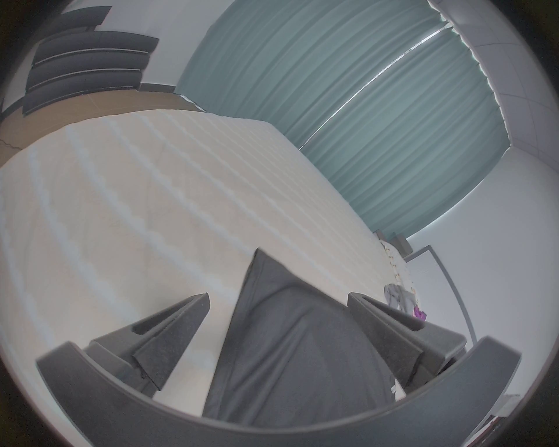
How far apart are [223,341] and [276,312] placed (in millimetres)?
84

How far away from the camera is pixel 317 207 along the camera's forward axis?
0.564m

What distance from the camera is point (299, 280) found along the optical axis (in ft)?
0.855

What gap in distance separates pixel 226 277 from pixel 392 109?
1720 mm

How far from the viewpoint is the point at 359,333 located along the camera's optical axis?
0.947ft

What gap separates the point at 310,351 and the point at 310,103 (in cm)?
162.5

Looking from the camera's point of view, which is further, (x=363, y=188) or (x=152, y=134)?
(x=363, y=188)

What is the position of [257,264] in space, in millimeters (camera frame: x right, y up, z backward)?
(-33, -63, -223)

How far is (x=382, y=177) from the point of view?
132.2cm

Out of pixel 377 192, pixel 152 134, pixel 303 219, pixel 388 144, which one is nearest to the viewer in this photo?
pixel 152 134

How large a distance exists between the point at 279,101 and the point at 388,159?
3.895ft

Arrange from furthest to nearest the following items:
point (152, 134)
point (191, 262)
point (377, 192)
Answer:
point (377, 192)
point (152, 134)
point (191, 262)

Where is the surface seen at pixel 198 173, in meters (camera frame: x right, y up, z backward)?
(-0.148, 0.092, -0.250)

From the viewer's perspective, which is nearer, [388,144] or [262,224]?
[262,224]

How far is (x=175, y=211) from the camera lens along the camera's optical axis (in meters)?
0.182

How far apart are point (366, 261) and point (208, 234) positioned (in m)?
0.692

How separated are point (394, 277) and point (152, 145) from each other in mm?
1486

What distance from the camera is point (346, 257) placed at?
1.625ft

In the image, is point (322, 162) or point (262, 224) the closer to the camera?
point (262, 224)

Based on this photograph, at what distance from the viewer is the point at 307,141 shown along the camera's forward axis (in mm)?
1325

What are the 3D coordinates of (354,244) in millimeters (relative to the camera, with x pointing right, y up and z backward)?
(349, -97, -654)

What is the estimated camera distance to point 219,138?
379mm

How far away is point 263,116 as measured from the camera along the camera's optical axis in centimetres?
130.1
